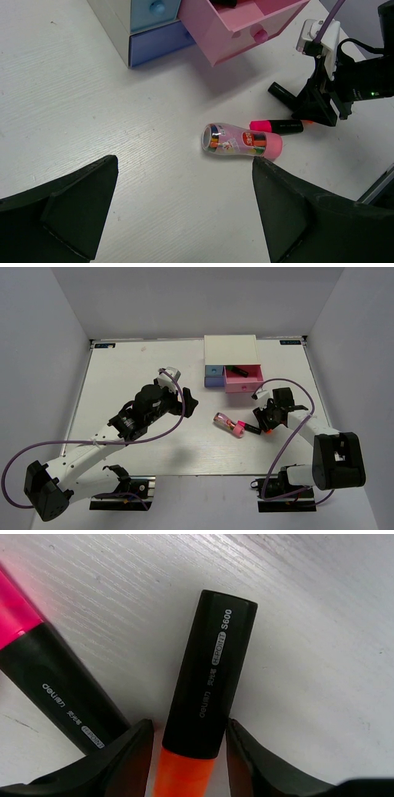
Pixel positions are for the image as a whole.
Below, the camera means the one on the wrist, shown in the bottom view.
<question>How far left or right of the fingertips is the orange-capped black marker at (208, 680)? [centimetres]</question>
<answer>right 0.9</answer>
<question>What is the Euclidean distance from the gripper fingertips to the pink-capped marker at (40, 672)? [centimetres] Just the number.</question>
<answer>7.0</answer>
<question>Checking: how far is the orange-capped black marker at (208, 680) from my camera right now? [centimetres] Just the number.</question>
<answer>12.9</answer>
